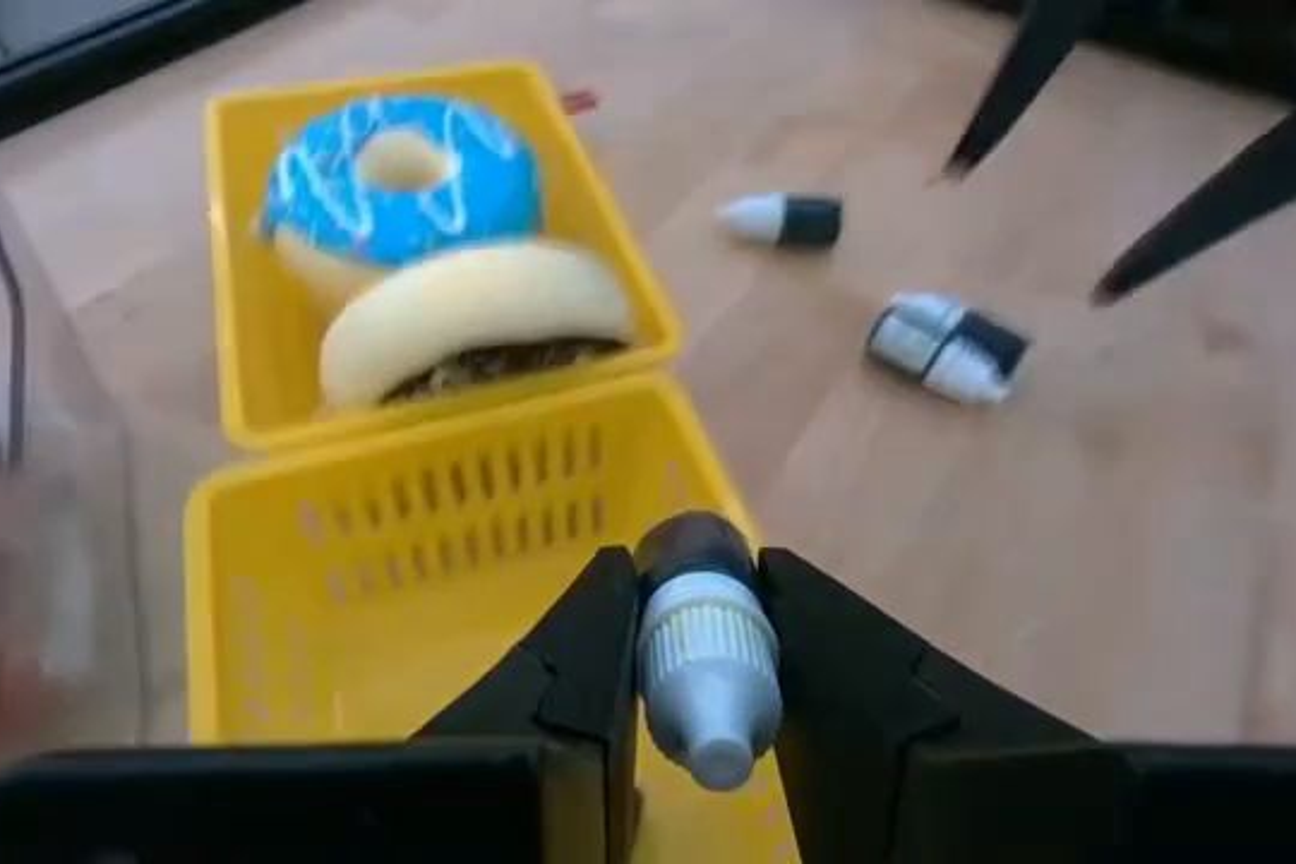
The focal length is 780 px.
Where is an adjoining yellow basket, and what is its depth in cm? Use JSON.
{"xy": [258, 265], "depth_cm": 22.4}
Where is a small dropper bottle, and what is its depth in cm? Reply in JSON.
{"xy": [702, 630], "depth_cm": 8.2}
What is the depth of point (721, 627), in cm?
8.2
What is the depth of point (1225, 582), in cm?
23.1
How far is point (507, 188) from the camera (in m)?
0.225
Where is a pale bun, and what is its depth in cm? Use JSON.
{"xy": [476, 313], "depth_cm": 17.3}
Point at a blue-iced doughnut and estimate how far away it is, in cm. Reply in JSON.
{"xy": [404, 176], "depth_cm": 23.1}
